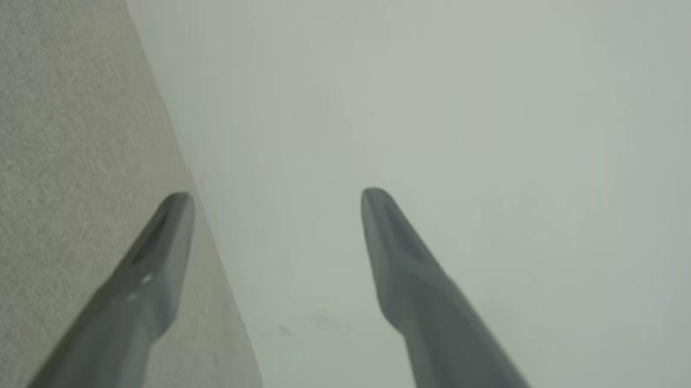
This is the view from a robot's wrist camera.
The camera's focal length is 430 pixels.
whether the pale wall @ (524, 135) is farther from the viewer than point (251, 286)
No
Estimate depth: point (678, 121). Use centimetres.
74.5 cm
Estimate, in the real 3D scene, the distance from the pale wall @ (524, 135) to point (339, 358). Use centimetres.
66.2 cm
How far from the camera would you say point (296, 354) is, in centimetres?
101.6 cm
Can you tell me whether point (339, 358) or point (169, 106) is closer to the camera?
Point (169, 106)
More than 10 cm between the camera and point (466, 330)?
No
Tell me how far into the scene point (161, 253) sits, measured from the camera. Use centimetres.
8.1 cm
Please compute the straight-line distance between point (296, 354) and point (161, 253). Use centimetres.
100.8 cm
